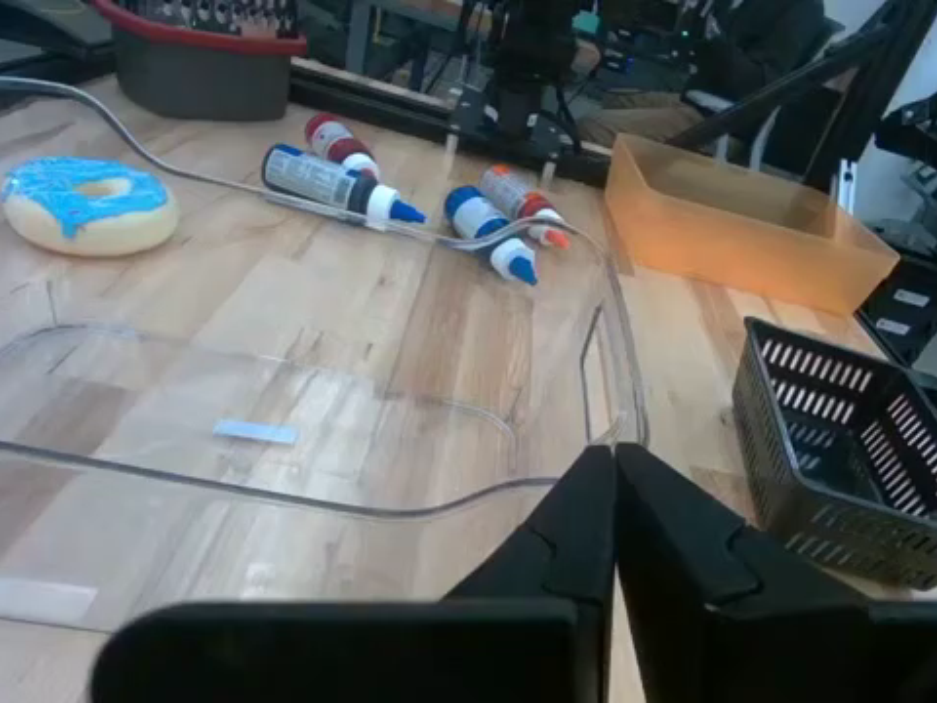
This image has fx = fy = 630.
Horizontally in the image, which side of the blue cap at pixel (407, 213) is the gripper on? -> Right
To place the bottle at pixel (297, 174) at the donut, which direction across the image would it travel, left or right? -> Left
